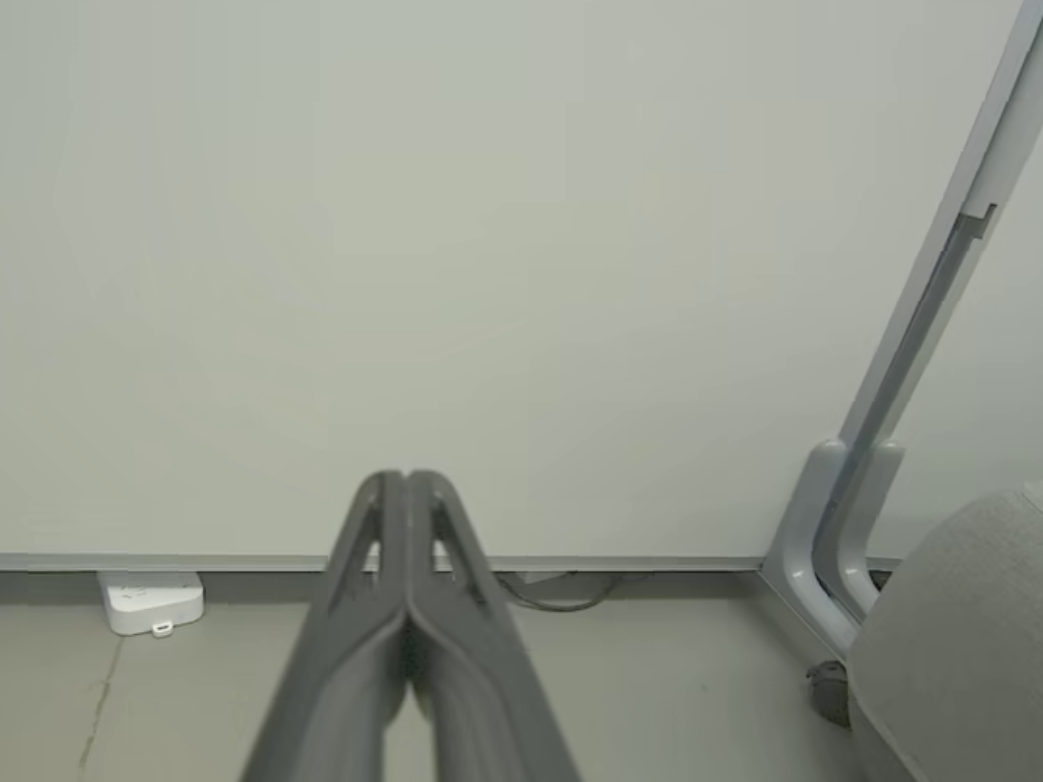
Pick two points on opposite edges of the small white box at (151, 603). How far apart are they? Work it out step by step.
Actual size ≈ 9.7 cm
Edges: (103, 603), (203, 605)
Size in the image = √((203 − 103)² + (605 − 603)²) = 100 px
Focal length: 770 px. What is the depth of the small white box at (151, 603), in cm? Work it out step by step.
Depth = focal length × actual size ÷ size in the image = 770 × 9.7 ÷ 100 = 74.7 cm
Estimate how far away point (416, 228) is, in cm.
63.5
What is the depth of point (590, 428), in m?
0.761
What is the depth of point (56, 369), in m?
0.644
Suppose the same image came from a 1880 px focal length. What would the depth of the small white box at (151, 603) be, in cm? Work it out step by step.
Depth = focal length × actual size ÷ size in the image = 1880 × 9.7 ÷ 100 = 182.4 cm
